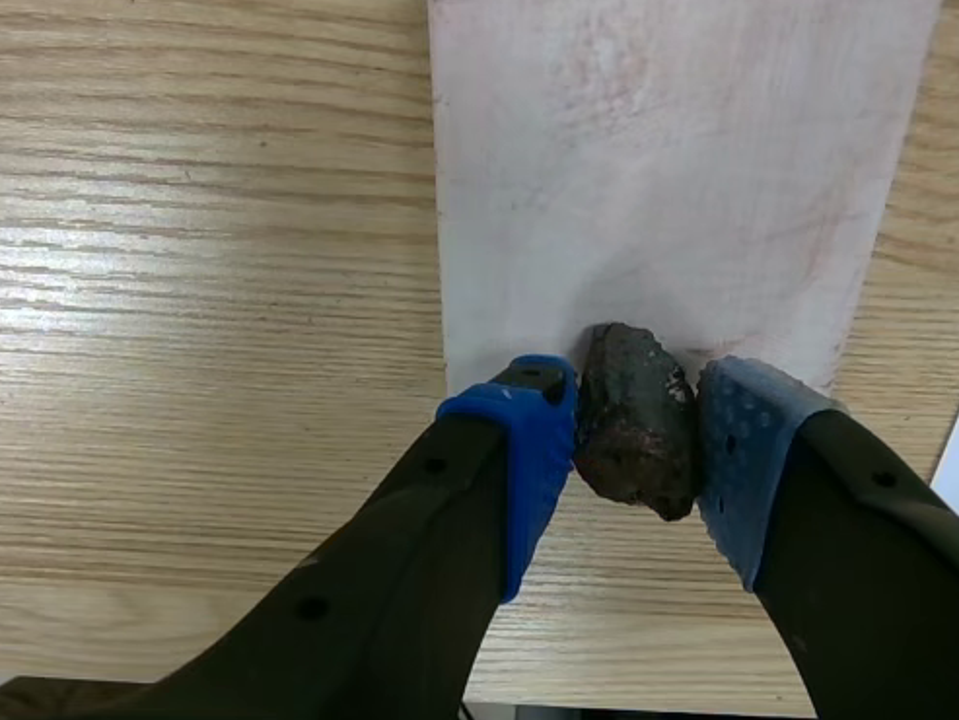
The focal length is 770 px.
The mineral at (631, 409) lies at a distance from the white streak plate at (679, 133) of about 44 millimetres.
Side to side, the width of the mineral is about 20 millimetres.
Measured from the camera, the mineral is 123 millimetres away.
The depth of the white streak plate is 100 millimetres.
